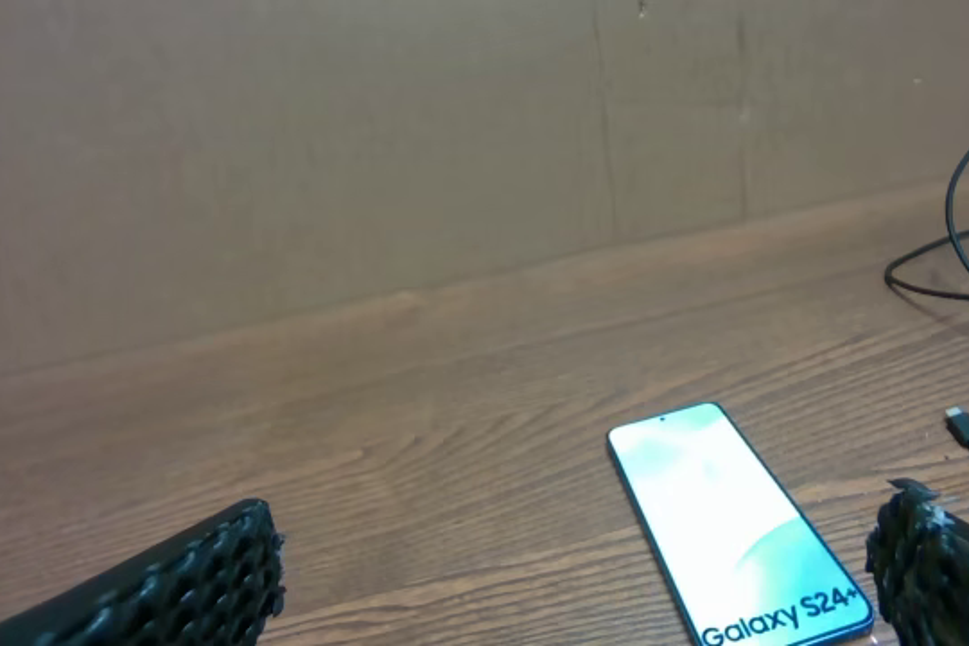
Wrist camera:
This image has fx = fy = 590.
Give me the side offset to the phone located at (763, 585), measured from the fingertips.
[A] left by 4 inches
[B] right by 4 inches
=> B
Homework: in the wrist camera image, how far above or below the gripper axis is the phone located at (763, 585)?
[A] down by 6 inches
[B] up by 6 inches
=> A
How far is the phone located at (763, 585) in front of your fingers, counting only the direction they point?
[A] 6 inches
[B] 4 inches
=> B
